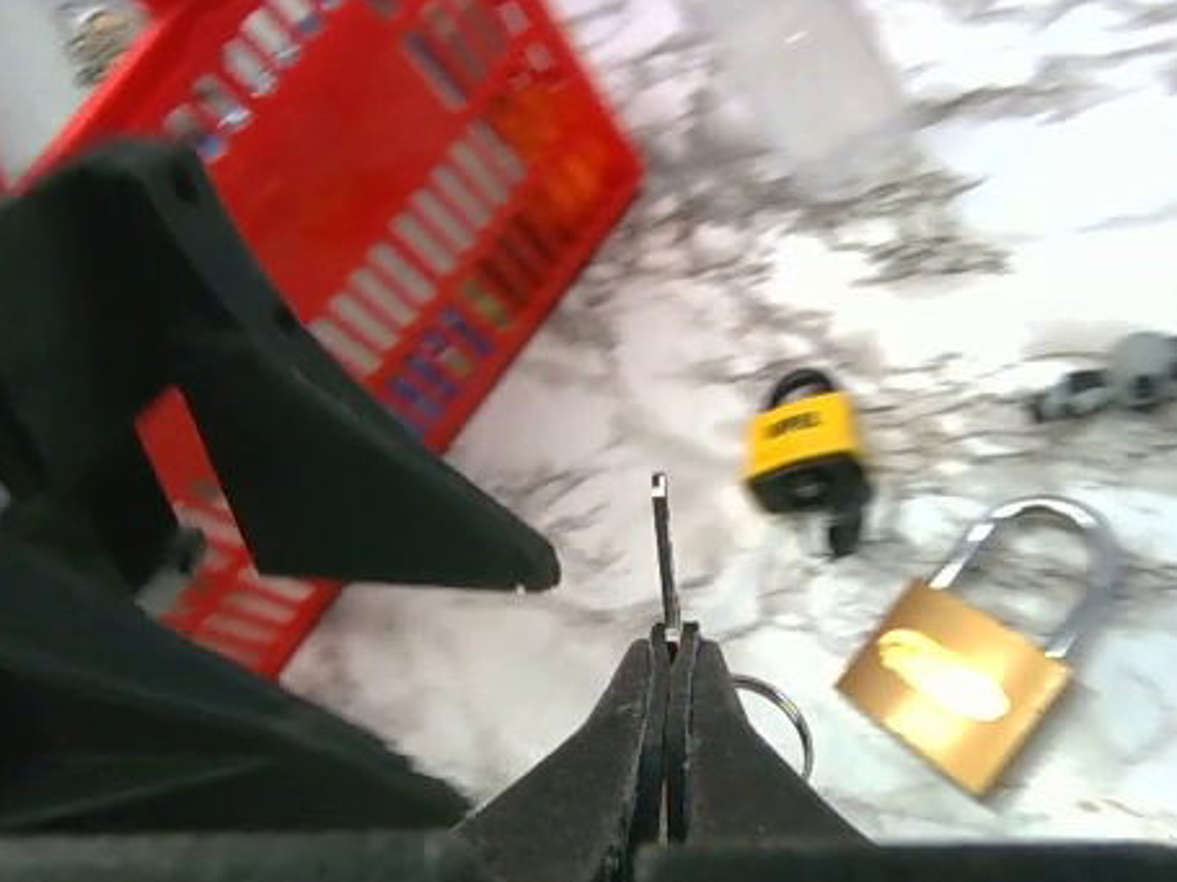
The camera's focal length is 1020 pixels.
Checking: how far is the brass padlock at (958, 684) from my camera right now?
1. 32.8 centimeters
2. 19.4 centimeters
1
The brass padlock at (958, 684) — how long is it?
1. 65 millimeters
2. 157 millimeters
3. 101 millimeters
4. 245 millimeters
3
